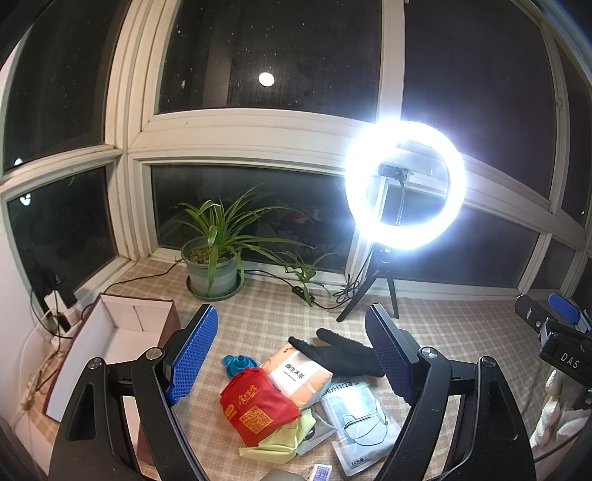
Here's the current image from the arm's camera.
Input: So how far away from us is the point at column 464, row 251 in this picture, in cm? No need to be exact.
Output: approx. 59 centimeters
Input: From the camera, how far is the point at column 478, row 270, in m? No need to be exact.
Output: approx. 0.61 meters
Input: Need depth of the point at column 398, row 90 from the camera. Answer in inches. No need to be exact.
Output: approx. 15 inches
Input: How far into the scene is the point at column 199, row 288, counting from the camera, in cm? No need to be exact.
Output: approx. 55 centimeters
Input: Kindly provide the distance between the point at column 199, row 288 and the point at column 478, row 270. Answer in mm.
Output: approx. 913 millimeters
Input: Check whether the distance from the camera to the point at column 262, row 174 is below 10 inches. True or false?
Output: false
